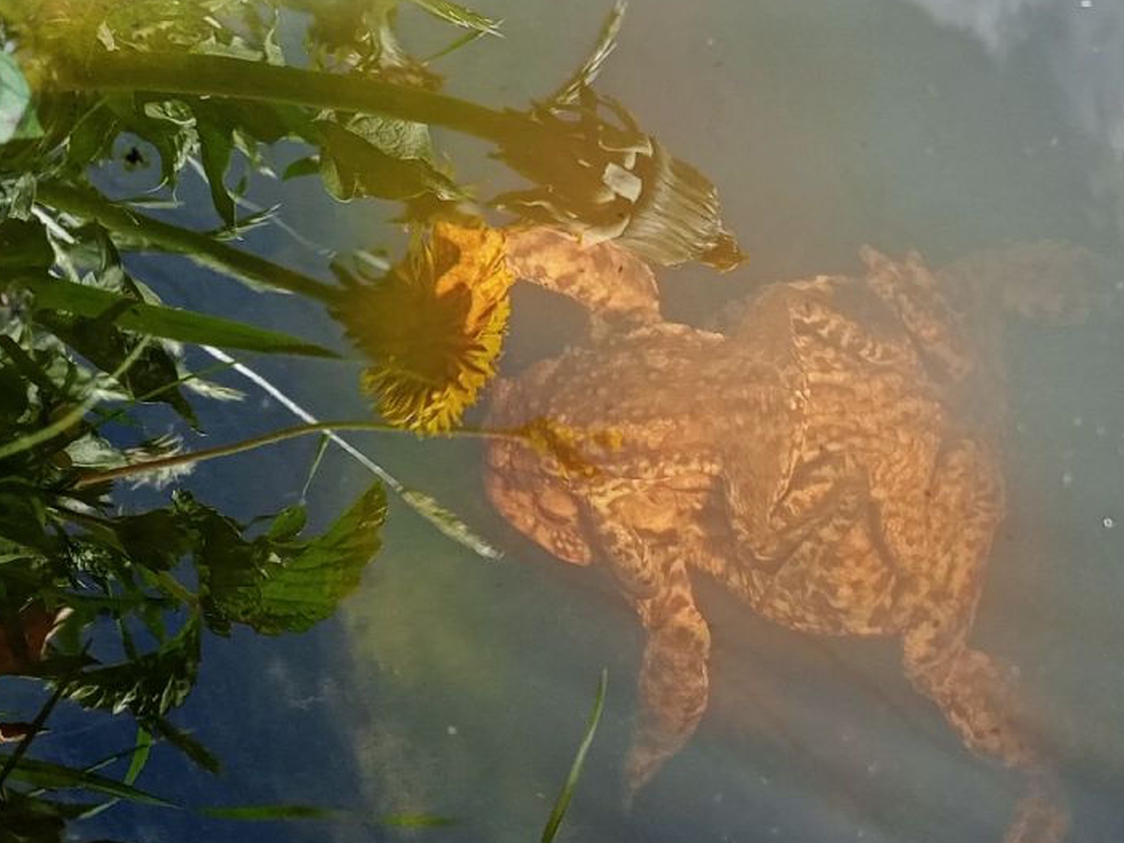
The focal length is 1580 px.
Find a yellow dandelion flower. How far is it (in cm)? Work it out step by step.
Location: (435, 327)
Endpoints: (396, 425), (473, 225)
Span in pixels = sqrt((473 - 396)**2 + (425 - 225)**2) = 214 px
Real span ~ 3.3 cm
Depth = focal length * real span / span in pixels = 1580 * 3.3 / 214 = 24.4 cm
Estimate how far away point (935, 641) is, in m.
0.306
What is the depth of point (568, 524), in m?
0.303
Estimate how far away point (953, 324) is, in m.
0.305
